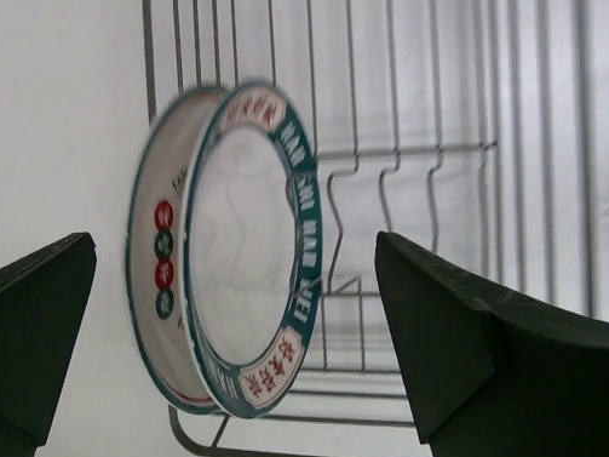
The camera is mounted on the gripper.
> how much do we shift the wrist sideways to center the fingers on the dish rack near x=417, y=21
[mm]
Roughly 138 mm right for the dish rack near x=417, y=21.
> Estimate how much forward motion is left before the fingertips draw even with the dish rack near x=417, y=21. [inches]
10.0 in from the fingertips.
